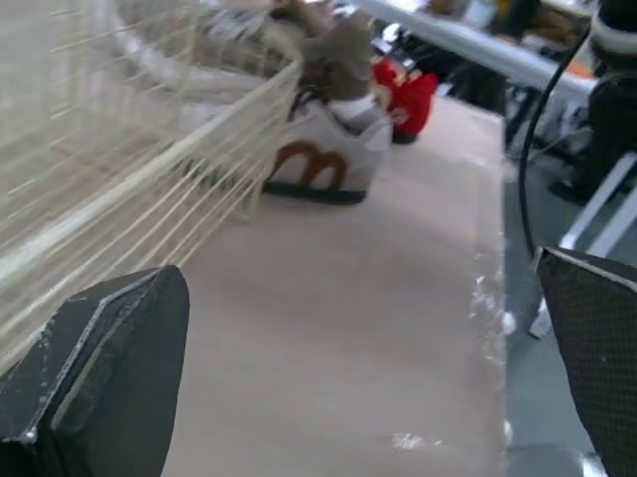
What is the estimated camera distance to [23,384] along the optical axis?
0.059 metres

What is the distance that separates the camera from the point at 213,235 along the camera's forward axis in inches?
12.80

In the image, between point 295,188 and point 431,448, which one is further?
point 295,188

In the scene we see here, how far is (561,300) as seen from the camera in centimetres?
9.5

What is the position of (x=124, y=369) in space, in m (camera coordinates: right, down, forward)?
(-0.025, 0.017, 0.066)

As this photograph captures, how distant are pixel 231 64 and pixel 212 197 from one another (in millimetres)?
102

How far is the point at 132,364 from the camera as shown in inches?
2.71

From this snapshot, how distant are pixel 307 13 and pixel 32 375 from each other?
372 mm

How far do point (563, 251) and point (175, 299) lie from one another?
72 millimetres

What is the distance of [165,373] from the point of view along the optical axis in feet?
0.274

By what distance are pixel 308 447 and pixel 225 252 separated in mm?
133

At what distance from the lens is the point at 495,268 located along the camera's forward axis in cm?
39.4

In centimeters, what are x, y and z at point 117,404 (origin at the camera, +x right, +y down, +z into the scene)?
(-2.5, 2.0, 6.4)

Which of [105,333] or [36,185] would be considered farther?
[36,185]

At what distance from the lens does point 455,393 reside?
275 mm

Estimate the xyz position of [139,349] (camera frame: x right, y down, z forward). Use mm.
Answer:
(-24, 15, 71)

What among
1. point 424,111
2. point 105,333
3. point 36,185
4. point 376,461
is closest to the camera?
point 105,333

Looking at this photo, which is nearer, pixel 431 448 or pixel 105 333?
pixel 105 333

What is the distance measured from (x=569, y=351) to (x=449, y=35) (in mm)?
1302

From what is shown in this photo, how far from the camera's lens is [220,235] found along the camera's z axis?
32.7 centimetres

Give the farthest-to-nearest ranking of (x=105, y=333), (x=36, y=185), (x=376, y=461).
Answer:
(x=36, y=185) > (x=376, y=461) > (x=105, y=333)

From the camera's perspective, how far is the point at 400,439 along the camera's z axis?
9.45 inches

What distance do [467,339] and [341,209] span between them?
0.448 ft
